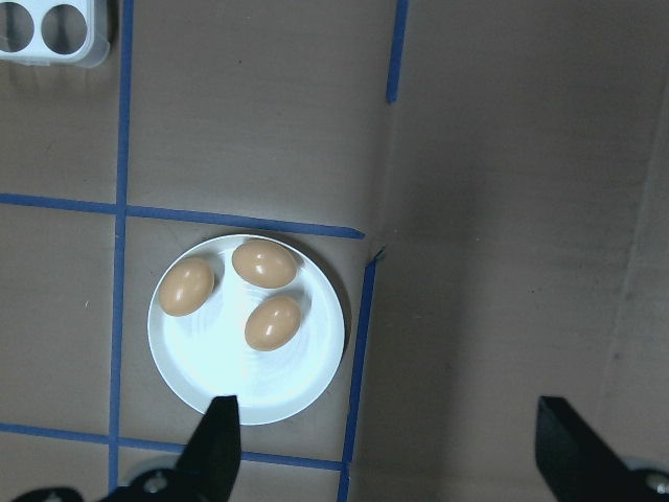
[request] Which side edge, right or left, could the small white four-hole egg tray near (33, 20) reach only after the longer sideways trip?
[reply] right
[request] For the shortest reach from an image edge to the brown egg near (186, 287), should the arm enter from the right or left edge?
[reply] left
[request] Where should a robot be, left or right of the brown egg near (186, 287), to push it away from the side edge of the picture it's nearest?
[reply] left
